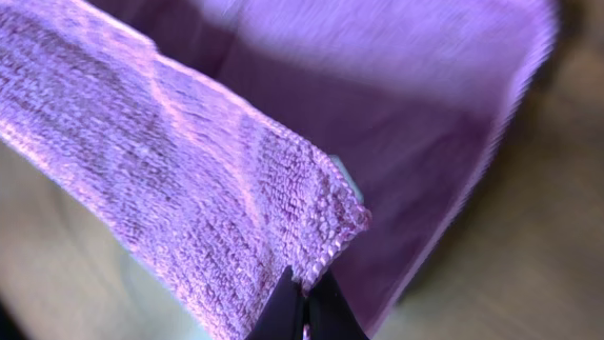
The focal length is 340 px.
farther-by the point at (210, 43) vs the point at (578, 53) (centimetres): 6
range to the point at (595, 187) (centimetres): 13
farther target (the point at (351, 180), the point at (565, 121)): point at (351, 180)
